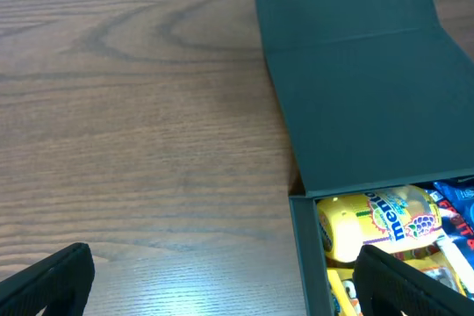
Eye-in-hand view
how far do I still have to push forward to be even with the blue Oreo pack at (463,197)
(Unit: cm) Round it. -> ~15cm
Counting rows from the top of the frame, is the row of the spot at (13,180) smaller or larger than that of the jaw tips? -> smaller
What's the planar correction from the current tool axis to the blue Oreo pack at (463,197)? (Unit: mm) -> 223mm right and 73mm down
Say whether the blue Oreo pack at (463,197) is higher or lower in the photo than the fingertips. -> higher
